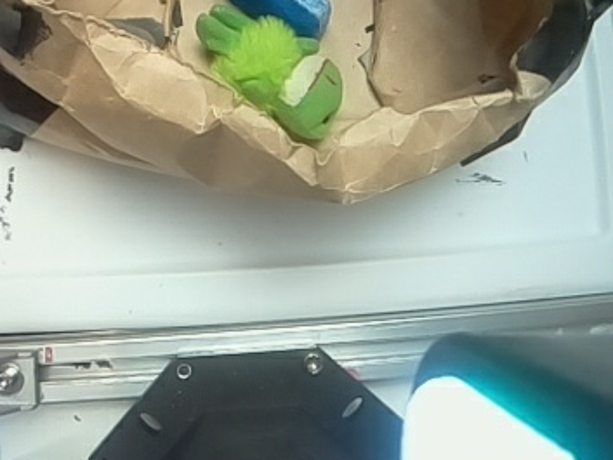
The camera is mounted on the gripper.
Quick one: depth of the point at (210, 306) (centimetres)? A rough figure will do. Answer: 28 centimetres
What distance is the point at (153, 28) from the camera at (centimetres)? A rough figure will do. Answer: 26 centimetres
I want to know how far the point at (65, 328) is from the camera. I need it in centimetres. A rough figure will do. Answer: 27 centimetres
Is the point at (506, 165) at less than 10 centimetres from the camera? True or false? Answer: false
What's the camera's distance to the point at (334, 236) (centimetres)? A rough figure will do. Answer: 29 centimetres
